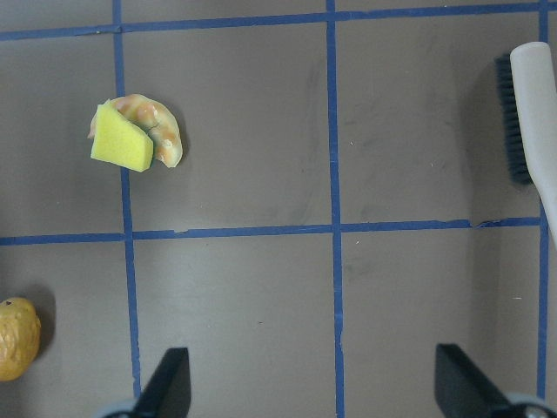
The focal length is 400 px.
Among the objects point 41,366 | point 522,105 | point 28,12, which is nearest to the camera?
point 522,105

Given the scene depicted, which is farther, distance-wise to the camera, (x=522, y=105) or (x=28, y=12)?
(x=28, y=12)

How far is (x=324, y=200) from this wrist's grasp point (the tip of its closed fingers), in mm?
315

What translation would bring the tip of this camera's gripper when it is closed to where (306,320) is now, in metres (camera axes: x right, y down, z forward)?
(0.020, 0.072, 0.316)

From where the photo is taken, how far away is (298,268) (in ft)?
1.55

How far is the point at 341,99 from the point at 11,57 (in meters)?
0.38

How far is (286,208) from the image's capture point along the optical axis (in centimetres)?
46.7

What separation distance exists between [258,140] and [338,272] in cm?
17.8

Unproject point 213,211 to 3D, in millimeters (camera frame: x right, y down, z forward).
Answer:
(-77, 1, 470)

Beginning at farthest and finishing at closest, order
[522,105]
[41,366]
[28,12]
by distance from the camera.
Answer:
[41,366] > [28,12] > [522,105]

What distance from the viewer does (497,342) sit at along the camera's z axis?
1.549ft

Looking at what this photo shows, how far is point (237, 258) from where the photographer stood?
1.553 feet

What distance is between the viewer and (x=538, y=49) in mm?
405

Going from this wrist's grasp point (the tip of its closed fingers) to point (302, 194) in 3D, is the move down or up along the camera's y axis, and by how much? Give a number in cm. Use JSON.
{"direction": "up", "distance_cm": 7.6}

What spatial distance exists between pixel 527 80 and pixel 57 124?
517mm

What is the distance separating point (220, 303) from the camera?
47.8cm

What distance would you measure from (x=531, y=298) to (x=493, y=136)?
0.19 metres

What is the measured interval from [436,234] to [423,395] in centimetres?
19.3

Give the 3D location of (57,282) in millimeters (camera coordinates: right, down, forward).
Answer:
(-265, 86, 481)

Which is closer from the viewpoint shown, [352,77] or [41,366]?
[352,77]

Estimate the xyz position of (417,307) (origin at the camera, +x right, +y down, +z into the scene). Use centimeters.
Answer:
(16.1, 11.4, 47.2)

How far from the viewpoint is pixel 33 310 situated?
18.16 inches

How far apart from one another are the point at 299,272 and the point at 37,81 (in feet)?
1.23

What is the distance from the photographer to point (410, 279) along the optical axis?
47.0cm

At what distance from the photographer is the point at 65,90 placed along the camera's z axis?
1.523 ft

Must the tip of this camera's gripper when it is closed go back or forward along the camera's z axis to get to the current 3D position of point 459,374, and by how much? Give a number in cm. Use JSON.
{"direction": "back", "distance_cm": 3.5}
